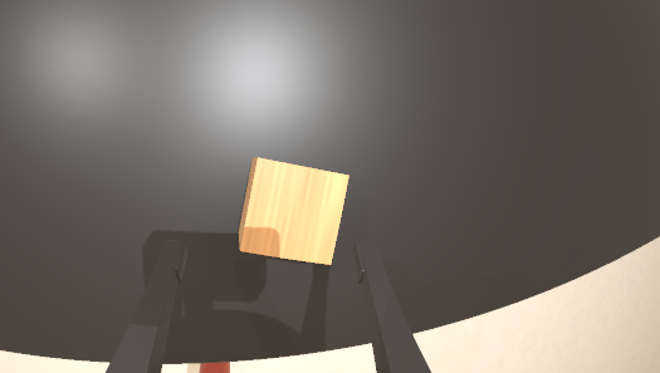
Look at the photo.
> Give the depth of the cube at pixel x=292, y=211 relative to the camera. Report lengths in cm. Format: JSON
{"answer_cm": 14.9}
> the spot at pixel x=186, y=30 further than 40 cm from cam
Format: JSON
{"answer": false}
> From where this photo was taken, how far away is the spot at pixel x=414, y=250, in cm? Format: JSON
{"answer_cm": 20.9}
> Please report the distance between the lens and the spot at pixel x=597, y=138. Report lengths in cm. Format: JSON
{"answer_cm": 25.2}
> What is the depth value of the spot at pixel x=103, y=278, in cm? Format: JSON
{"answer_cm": 16.5}
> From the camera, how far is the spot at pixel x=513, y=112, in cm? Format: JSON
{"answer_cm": 22.3}
